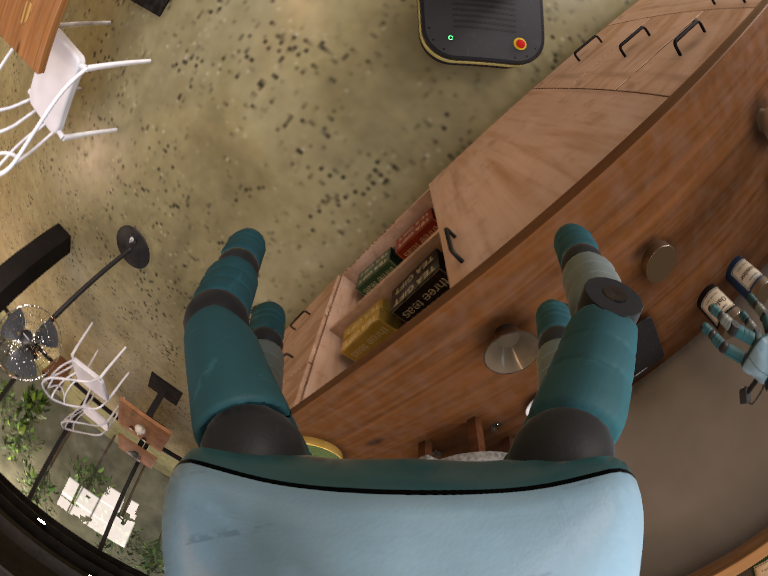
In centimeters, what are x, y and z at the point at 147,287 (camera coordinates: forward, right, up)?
(181.1, -168.7, 0.4)

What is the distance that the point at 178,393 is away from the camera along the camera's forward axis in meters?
2.519

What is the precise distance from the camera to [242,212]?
4.830 feet

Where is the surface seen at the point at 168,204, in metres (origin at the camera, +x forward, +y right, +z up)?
(1.456, -1.222, 0.473)

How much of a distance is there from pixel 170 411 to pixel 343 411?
3.263 metres

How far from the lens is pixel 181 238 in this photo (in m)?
1.576

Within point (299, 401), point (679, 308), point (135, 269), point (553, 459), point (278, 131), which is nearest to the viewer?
point (553, 459)

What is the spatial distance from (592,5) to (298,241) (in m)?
1.857

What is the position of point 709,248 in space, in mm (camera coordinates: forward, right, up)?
(436, 737, 89)

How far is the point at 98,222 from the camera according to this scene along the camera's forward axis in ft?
5.027

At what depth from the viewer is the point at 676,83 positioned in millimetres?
322

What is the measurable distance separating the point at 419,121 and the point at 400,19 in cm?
46.0

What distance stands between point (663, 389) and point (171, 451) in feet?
18.284

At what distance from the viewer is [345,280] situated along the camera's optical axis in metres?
1.500

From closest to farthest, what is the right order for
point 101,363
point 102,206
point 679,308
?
point 679,308 → point 102,206 → point 101,363

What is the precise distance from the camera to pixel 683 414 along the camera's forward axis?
1.654ft

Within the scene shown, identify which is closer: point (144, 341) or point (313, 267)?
point (313, 267)

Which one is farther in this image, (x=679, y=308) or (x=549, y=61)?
(x=549, y=61)

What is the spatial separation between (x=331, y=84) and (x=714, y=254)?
1426 mm

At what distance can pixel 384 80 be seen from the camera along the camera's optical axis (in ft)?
3.606

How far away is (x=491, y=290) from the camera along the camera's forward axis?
1.790 ft

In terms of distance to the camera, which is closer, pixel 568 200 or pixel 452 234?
pixel 568 200

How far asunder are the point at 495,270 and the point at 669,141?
41.7cm
